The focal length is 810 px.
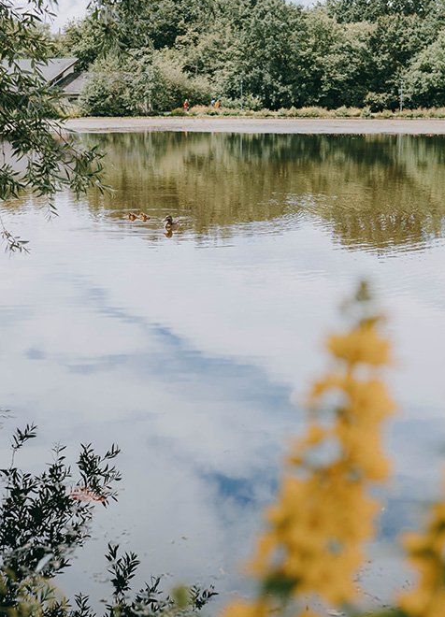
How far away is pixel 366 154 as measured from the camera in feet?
131

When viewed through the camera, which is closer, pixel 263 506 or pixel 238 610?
pixel 238 610

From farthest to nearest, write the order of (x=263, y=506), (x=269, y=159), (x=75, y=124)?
(x=75, y=124)
(x=269, y=159)
(x=263, y=506)

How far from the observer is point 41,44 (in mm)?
9155

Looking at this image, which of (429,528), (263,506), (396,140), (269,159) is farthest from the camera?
(396,140)

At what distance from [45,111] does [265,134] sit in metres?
48.2

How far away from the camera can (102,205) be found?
2612 centimetres

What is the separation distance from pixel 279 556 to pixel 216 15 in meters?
85.3

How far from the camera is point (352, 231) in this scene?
21.1 meters

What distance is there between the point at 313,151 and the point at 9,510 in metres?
37.0

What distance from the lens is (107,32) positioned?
9.45 meters

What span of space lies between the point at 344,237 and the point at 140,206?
7.75m

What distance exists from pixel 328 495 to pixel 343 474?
1.8 inches

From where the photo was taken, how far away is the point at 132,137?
53.9 metres

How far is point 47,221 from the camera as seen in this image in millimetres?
23435

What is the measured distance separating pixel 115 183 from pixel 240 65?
49.1 metres

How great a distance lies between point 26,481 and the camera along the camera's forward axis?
25.5 ft

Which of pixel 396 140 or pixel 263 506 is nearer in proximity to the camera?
pixel 263 506

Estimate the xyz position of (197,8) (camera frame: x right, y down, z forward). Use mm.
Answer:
(-355, -4216, 11715)

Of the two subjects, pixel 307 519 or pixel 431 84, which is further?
pixel 431 84

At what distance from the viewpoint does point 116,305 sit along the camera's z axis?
47.8 ft

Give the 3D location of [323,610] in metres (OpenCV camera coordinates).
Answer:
(0.72, 2.14, 5.62)

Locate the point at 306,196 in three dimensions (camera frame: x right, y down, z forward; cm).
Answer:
(272, -362, 2674)
